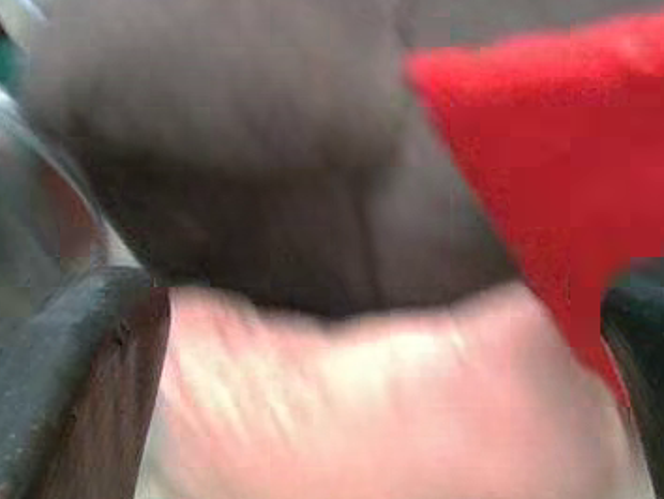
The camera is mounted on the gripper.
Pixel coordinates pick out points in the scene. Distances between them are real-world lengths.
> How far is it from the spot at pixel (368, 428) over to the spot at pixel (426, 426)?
Around 4.3 cm
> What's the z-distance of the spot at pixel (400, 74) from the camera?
Around 53.0 cm
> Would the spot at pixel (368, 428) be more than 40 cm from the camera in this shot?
Yep
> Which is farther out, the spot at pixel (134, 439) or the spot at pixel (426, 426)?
The spot at pixel (426, 426)
